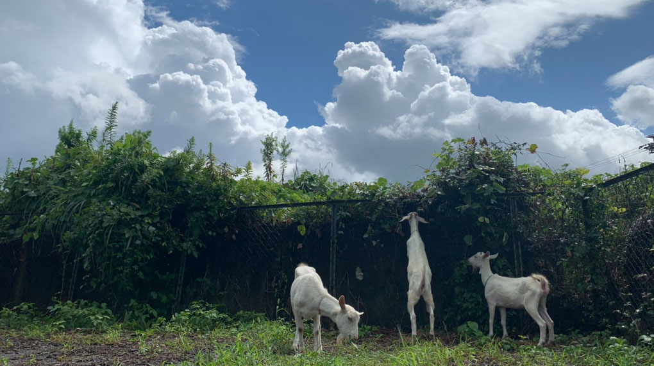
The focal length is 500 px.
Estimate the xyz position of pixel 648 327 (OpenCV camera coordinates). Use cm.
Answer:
(322, 144, 500)

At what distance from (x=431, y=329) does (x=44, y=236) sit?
24.4ft

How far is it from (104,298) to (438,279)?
5.63 m

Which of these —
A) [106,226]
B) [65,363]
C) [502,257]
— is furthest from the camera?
[106,226]

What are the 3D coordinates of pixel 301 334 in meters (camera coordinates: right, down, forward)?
(-0.27, 1.58, 5.24)

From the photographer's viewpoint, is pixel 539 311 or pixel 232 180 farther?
pixel 232 180

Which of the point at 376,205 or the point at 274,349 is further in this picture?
the point at 376,205

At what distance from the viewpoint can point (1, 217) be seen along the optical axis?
950 centimetres

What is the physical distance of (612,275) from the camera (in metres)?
5.48

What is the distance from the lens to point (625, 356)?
14.0 feet

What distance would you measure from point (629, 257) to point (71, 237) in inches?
301

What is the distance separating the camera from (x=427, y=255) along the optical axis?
270 inches

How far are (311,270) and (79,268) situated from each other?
5.19 m

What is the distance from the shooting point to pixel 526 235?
6352 mm

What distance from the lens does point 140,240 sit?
24.8 feet

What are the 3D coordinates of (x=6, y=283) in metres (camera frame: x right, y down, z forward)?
(-6.11, 1.91, 9.52)

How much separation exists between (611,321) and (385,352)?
104 inches

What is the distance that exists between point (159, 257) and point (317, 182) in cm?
412

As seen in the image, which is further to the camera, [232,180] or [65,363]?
[232,180]

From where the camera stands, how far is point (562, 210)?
6133 mm

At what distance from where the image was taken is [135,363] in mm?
4668

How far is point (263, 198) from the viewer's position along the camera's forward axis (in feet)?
27.6

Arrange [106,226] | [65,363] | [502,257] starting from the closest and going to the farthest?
[65,363] < [502,257] < [106,226]
